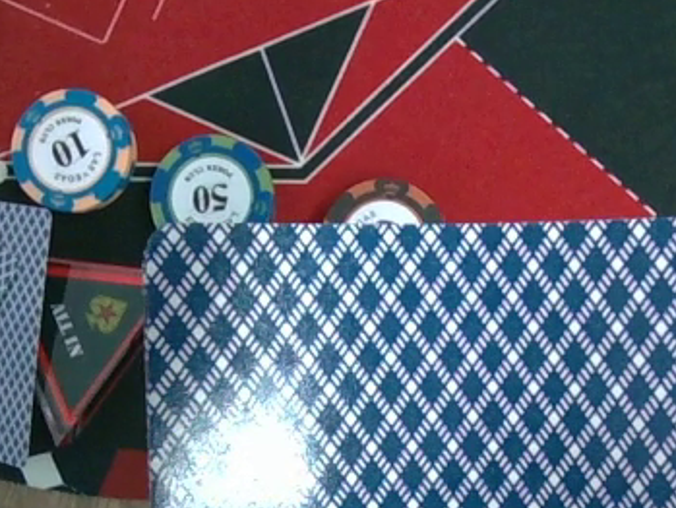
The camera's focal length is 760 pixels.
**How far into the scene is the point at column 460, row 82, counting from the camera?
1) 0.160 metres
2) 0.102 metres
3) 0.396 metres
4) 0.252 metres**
4

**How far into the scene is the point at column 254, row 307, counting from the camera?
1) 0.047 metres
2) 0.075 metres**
2

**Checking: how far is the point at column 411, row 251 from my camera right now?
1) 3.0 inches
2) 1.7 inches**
1

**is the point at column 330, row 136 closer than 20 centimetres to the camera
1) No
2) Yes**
1

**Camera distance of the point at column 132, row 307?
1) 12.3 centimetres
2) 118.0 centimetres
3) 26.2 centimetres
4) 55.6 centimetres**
3

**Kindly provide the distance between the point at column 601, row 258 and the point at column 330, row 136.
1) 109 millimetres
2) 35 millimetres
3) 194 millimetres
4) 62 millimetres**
3

